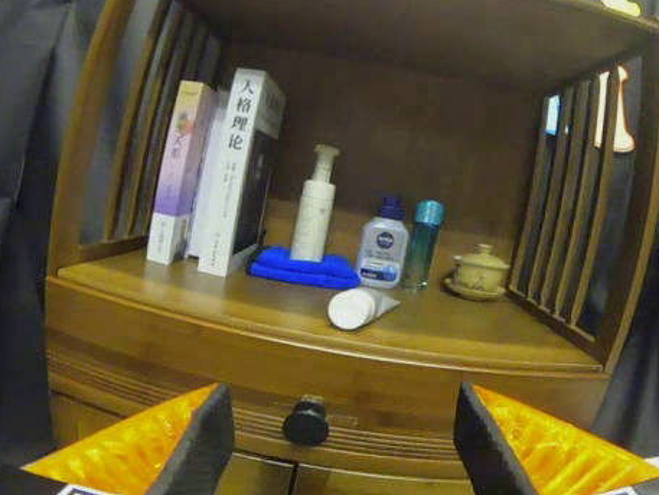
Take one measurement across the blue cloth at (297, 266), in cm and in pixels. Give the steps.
True size ≈ 12.8 cm
Opposite edges: (254, 260), (356, 275)
Apparent size = sqrt((356 - 254)^2 + (275 - 260)^2) = 103 px
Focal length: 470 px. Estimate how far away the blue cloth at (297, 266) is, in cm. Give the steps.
Distance from the camera = focal length * true size / apparent size = 470 * 12.8 / 103 = 58.4 cm
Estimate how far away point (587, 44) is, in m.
0.48
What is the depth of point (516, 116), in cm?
73.2
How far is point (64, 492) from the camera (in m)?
0.06
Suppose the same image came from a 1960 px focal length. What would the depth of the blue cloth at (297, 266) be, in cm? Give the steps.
Distance from the camera = focal length * true size / apparent size = 1960 * 12.8 / 103 = 243.6 cm
